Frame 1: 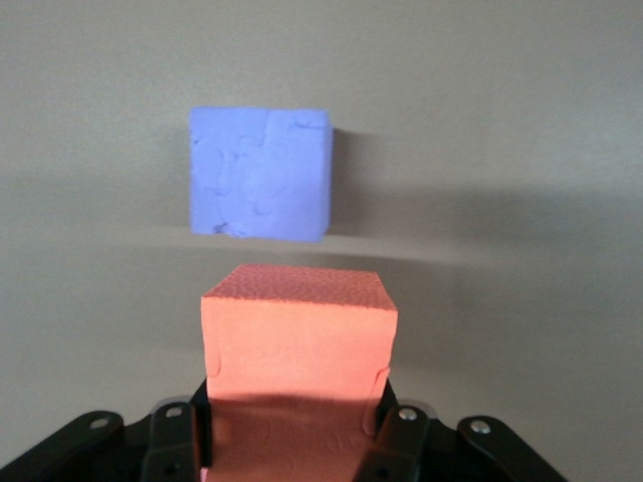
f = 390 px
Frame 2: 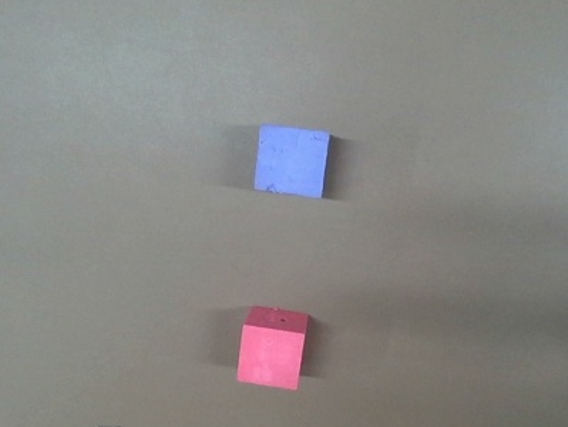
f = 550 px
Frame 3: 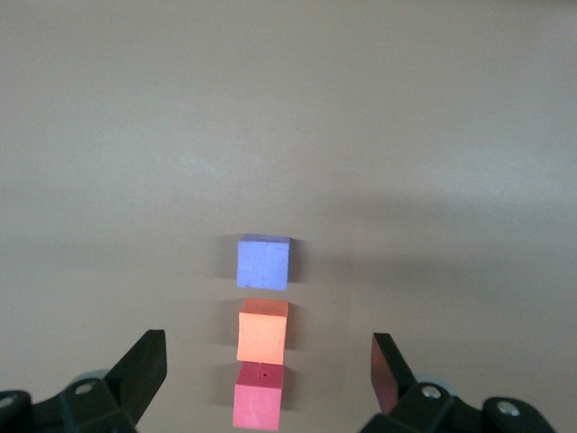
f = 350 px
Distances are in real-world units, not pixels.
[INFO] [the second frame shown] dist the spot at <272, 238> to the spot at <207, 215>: 0.070m
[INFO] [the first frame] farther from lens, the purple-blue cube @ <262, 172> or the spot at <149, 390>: the spot at <149, 390>
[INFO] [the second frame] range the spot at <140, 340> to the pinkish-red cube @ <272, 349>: 0.160m
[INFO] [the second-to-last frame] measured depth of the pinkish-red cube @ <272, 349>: 0.523m
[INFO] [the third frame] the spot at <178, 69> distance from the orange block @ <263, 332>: 0.362m
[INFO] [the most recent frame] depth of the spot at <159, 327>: 0.502m
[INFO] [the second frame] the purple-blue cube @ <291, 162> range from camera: 0.497m
